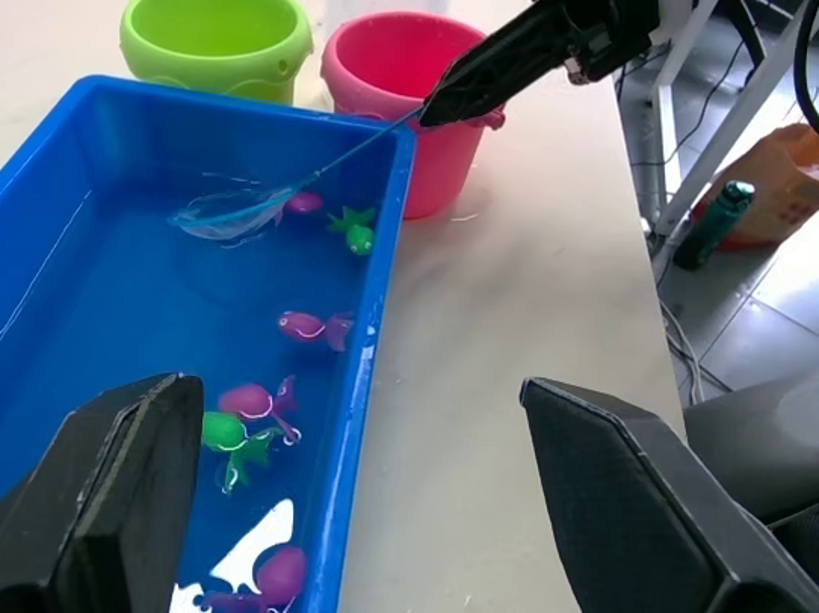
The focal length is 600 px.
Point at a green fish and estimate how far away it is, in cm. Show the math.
Pixel: (224, 434)
Edges: (223, 491), (243, 425)
Size in the image = sqrt((243 - 223)^2 + (491 - 425)^2) = 69 px
Physical size: about 2.9 cm
Distance from the camera = focal length * physical size / size in the image = 600 * 2.9 / 69 = 25.2 cm
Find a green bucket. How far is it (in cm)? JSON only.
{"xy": [228, 36], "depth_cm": 39.7}
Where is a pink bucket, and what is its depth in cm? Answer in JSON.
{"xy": [386, 59], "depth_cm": 38.4}
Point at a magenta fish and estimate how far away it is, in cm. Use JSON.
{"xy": [298, 325], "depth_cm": 30.4}
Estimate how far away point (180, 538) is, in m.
0.082
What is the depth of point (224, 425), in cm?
25.6
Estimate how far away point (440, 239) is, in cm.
37.9
